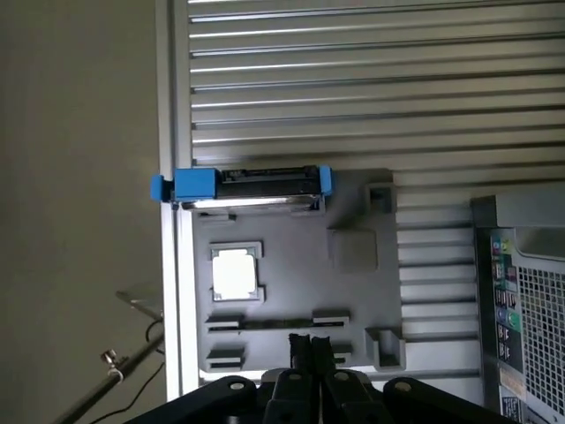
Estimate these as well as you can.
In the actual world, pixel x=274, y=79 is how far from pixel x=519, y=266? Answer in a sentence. The distance separating pixel x=274, y=79 and pixel x=519, y=266 is roughly 304 millimeters.
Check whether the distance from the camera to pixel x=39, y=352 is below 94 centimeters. no
